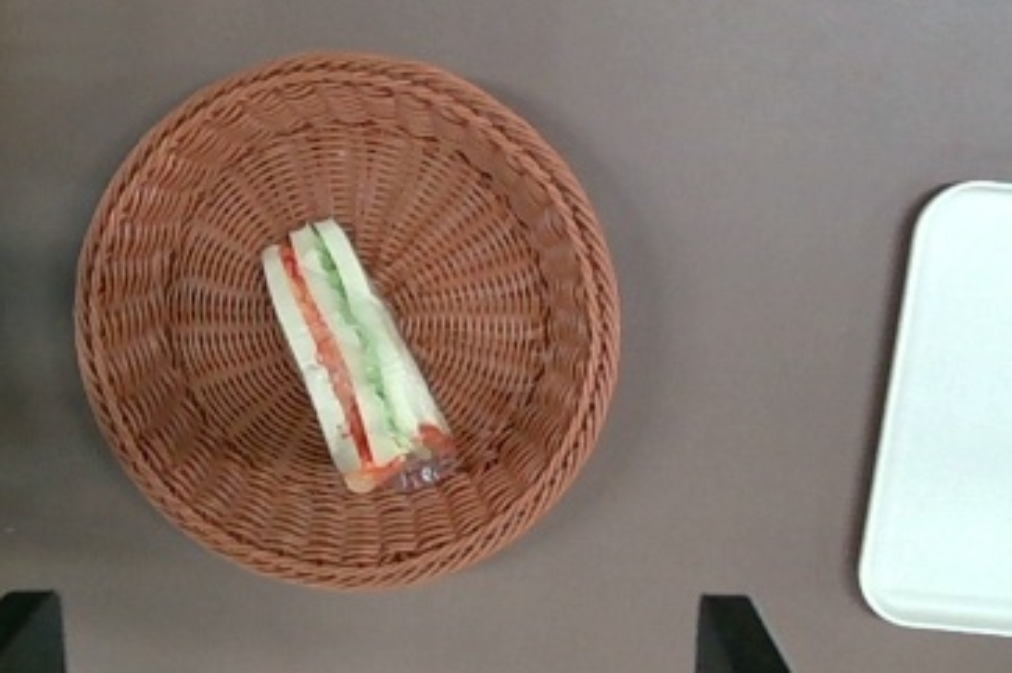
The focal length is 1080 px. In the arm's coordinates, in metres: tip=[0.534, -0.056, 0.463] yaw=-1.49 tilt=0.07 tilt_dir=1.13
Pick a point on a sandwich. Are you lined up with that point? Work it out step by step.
Sandwich: pixel (362, 357)
Going straight down, the gripper lands at: (490, 253)
Error right in the image ≈ -0.062 m
Error up in the image ≈ -0.042 m
Image right, in the arm's axes = (cos(yaw), sin(yaw)) = (cos(-1.49), sin(-1.49)) = (0.081, -0.997)
Image up, in the arm's axes = (-sin(yaw), cos(yaw)) = (0.997, 0.081)
Move = error right × image right + error up × image up = -0.062 × (0.081, -0.997) + (-0.042) × (0.997, 0.081) = (-0.047, 0.058) m
Goal = tip + move = (0.534, -0.056) + (-0.047, 0.058) = (0.487, 0.002) m
Length of the move = √((-0.047)² + 0.058²) = 0.075 m
Lined up (within 0.02 m)? 0.075 ≥ 0.02, so no
